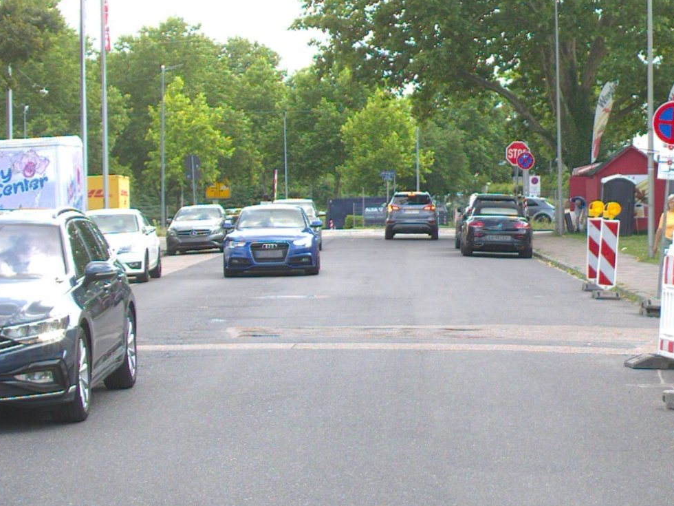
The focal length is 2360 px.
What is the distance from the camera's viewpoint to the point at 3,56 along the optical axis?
73299 mm

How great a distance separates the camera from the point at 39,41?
73.8m

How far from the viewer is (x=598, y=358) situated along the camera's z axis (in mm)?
23014

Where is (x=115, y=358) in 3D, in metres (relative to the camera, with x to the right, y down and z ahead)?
(-1.57, 0.75, 16.89)

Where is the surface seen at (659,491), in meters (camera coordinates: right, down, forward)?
(1.73, 1.27, 12.59)

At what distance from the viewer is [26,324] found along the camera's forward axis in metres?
15.7

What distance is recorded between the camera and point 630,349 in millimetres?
24811

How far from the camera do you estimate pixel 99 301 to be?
1644 centimetres

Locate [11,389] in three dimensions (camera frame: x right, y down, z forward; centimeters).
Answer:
(-217, 90, 1585)

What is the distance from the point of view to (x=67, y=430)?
51.9 feet

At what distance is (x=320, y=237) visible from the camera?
4629cm

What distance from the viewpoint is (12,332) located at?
15844 millimetres
